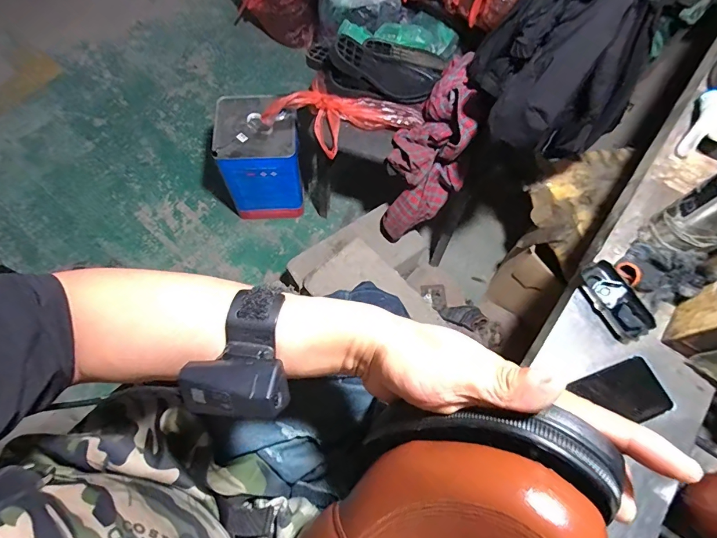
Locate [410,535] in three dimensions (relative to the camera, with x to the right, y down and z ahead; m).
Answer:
(0.028, 0.148, 0.218)

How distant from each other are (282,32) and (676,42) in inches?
57.75

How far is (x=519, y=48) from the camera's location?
25.36 inches

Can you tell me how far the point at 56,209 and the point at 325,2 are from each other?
1201 mm

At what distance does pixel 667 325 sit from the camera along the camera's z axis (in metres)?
0.57

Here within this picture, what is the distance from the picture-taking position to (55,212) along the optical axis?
1.30m

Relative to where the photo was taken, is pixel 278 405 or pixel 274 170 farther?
pixel 274 170

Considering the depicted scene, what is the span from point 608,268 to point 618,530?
1.085 ft

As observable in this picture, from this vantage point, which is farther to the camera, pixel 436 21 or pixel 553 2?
pixel 436 21

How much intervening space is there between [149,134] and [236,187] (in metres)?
0.60

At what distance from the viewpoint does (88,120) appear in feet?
4.74

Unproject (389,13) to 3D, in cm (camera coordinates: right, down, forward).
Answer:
(10.3, -86.9, 129.4)

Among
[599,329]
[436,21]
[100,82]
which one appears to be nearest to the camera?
[599,329]

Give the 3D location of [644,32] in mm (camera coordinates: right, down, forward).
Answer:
(452, -377, 630)

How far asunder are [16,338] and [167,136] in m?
1.47

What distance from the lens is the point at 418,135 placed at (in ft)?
3.10

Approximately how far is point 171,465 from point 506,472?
0.942ft

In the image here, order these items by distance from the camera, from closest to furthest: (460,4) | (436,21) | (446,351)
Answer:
(446,351)
(460,4)
(436,21)

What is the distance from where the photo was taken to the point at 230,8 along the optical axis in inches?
67.38

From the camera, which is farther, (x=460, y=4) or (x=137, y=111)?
(x=137, y=111)

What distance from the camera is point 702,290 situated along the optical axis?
544 millimetres

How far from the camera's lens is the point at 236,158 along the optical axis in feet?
3.45

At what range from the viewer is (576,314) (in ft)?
1.90
